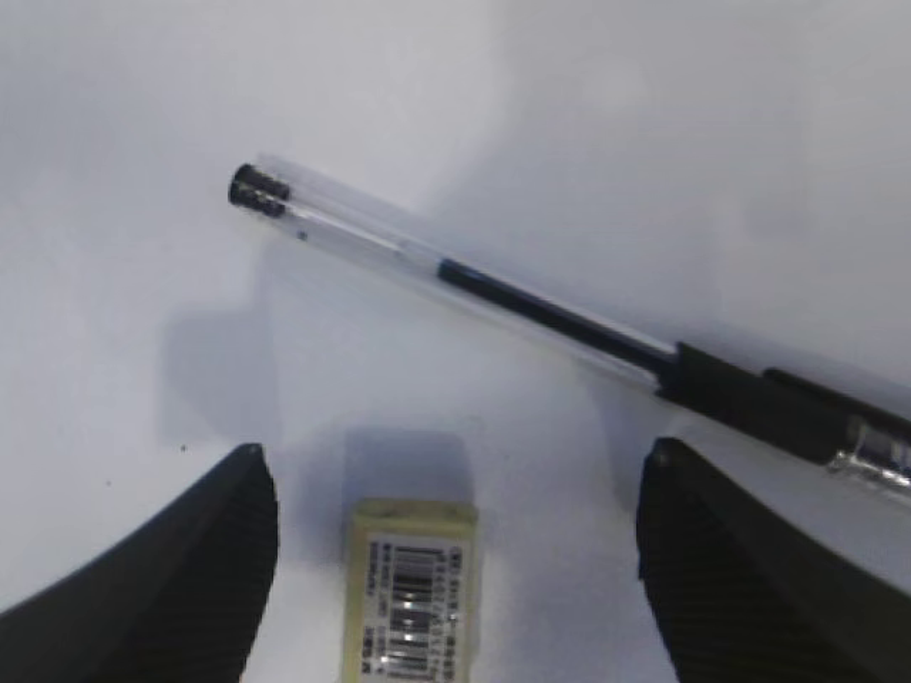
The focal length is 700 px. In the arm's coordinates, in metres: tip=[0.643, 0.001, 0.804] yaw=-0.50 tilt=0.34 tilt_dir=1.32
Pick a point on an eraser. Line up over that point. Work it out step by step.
Eraser: pixel (410, 589)
Going straight down, the gripper lands at: (454, 446)
Offset right in the picture: about -0.007 m
Offset up in the picture: about -0.021 m
Picture right, in the arm's axes = (cos(yaw), sin(yaw)) = (cos(-0.50), sin(-0.50)) = (0.878, -0.479)
Picture up, in the arm's axes = (-sin(yaw), cos(yaw)) = (0.479, 0.878)
Move = offset right * picture right + offset up * picture up = -0.007 * (0.878, -0.479) + (-0.021) * (0.479, 0.878) = (-0.016, -0.015) m
New position = tip + move = (0.643, 0.001) + (-0.016, -0.015) = (0.627, -0.014) m
Distance to move = sqrt((-0.016)^2 + (-0.015)^2) = 0.022 m
Already lined up (within 0.02 m)? 0.022 >= 0.02, so no
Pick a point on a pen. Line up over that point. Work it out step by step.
Pen: pixel (570, 320)
Going straight down, the gripper lands at: (454, 446)
Offset right in the picture: about 0.020 m
Offset up in the picture: about 0.024 m
Picture right, in the arm's axes = (cos(yaw), sin(yaw)) = (cos(-0.50), sin(-0.50)) = (0.878, -0.479)
Picture up, in the arm's axes = (-sin(yaw), cos(yaw)) = (0.479, 0.878)
Move = offset right * picture right + offset up * picture up = 0.020 * (0.878, -0.479) + 0.024 * (0.479, 0.878) = (0.029, 0.011) m
New position = tip + move = (0.643, 0.001) + (0.029, 0.011) = (0.672, 0.012) m
Distance to move = sqrt(0.029^2 + 0.011^2) = 0.031 m
Already lined up (within 0.02 m)? 0.031 >= 0.02, so no
